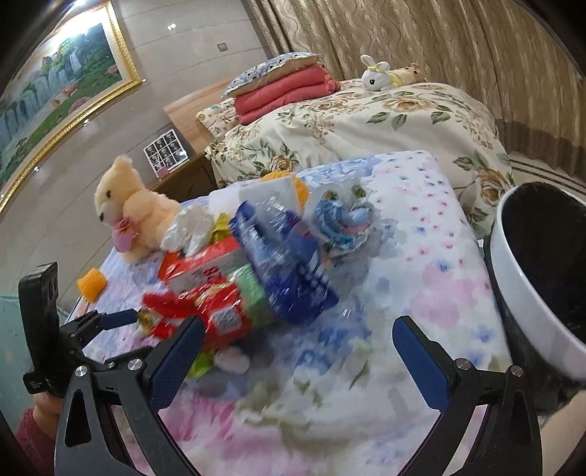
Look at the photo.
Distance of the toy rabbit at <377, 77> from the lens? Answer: 73.9 centimetres
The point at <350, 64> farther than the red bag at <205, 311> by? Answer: 114.4 centimetres
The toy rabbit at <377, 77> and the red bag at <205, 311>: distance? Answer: 109.7 centimetres
